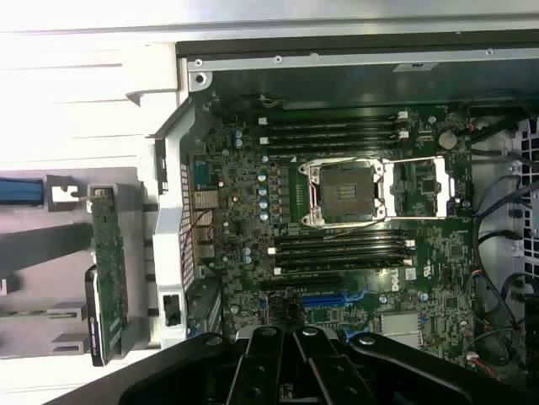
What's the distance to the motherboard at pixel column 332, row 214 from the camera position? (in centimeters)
36.0 centimeters.

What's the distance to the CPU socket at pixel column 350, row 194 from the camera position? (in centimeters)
35.9 centimeters.

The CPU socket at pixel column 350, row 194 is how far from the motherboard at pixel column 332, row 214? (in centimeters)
3.0 centimeters.

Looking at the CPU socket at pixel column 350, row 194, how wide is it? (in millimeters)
69 millimeters.

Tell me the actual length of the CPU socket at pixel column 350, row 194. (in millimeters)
141 millimeters.

